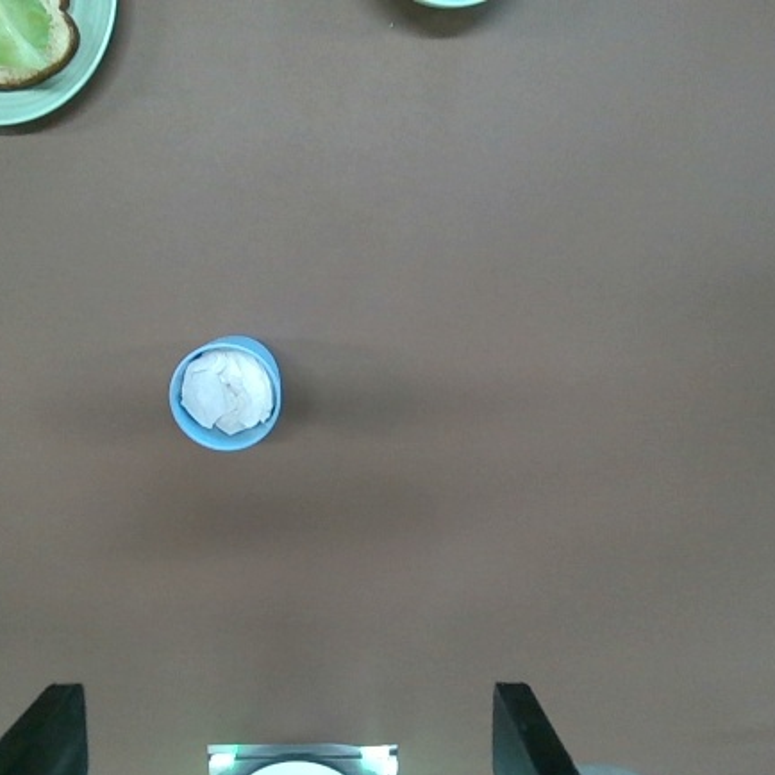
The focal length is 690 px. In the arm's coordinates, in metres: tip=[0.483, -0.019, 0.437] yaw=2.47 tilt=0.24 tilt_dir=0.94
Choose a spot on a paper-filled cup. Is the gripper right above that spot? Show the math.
Paper-filled cup: pixel (229, 395)
Where the gripper would land: (316, 340)
Gap right in the picture ≈ -0.066 m
Gap up in the picture ≈ -0.025 m
Picture right, in the arm's axes = (cos(yaw), sin(yaw)) = (cos(2.47), sin(2.47)) = (-0.783, 0.622)
Picture up, in the arm's axes = (-sin(yaw), cos(yaw)) = (-0.622, -0.783)
Move = gap right · picture right + gap up · picture up = -0.066 · (-0.783, 0.622) + (-0.025) · (-0.622, -0.783) = (0.067, -0.021) m
Target = tip + move = (0.483, -0.019) + (0.067, -0.021) = (0.550, -0.040) m
Length of the move = √(0.067² + (-0.021)²) = 0.070 m
Lined up (within 0.02 m)? 0.070 ≥ 0.02, so no
